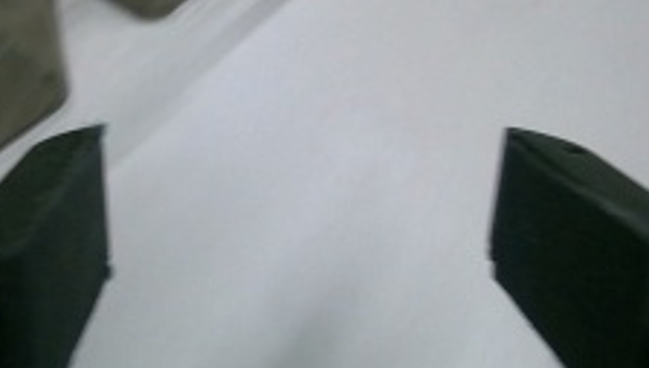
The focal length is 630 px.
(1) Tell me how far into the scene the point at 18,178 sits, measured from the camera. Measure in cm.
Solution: The point at 18,178 sits about 7.9 centimetres away.
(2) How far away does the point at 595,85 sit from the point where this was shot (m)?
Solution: 0.254 metres or so.
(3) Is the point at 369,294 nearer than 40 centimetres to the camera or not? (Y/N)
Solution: Y
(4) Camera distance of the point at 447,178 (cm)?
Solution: Around 21.4 centimetres.
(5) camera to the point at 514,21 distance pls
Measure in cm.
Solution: Depth: 27.0 centimetres.
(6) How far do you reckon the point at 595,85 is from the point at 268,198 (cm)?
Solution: ~14.1 centimetres
